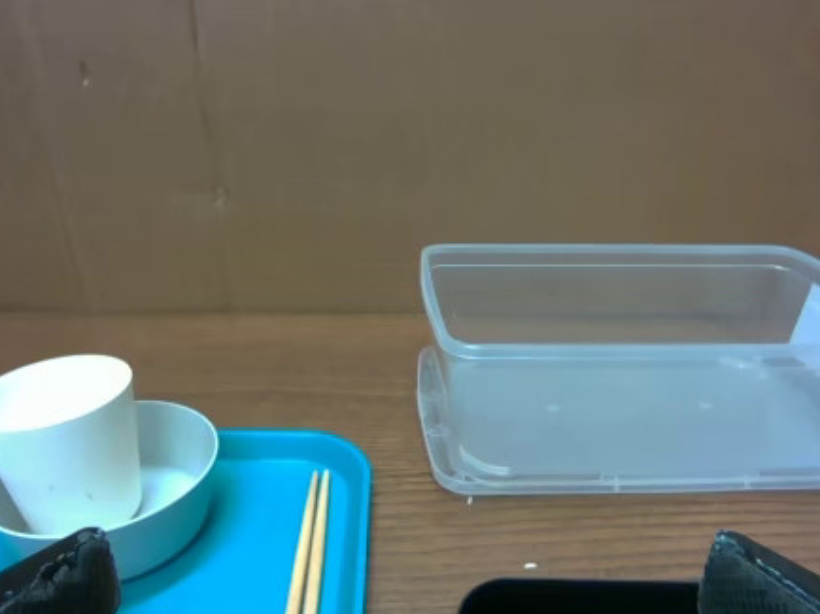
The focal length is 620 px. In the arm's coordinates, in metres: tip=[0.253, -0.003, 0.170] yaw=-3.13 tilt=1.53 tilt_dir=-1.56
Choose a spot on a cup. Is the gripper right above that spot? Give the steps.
Cup: at (53, 465)
Going straight down, the gripper lands: below the picture
Error right in the picture ≈ -0.169 m
Error up in the picture ≈ 0.165 m
Picture right, in the arm's axes = (cos(yaw), sin(yaw)) = (cos(-3.13), sin(-3.13)) = (-1.000, -0.012)
Picture up, in the arm's axes = (-sin(yaw), cos(yaw)) = (0.012, -1.000)
Move = error right × picture right + error up × picture up = -0.169 × (-1.000, -0.012) + 0.165 × (0.012, -1.000) = (0.171, -0.163) m
New position = tip + move = (0.253, -0.003) + (0.171, -0.163) = (0.424, -0.166) m
Length of the move = √(0.171² + (-0.163)²) = 0.236 m
Lined up (within 0.02 m)? 0.236 ≥ 0.02, so no
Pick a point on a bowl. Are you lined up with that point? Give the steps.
Bowl: at (178, 437)
Going straight down, the gripper lands: below the picture
Error right in the picture ≈ -0.140 m
Error up in the picture ≈ 0.242 m
Picture right, in the arm's axes = (cos(yaw), sin(yaw)) = (cos(-3.13), sin(-3.13)) = (-1.000, -0.012)
Picture up, in the arm's axes = (-sin(yaw), cos(yaw)) = (0.012, -1.000)
Move = error right × picture right + error up × picture up = -0.140 × (-1.000, -0.012) + 0.242 × (0.012, -1.000) = (0.143, -0.240) m
New position = tip + move = (0.253, -0.003) + (0.143, -0.240) = (0.396, -0.243) m
Length of the move = √(0.143² + (-0.240)²) = 0.279 m
Lined up (within 0.02 m)? 0.279 ≥ 0.02, so no
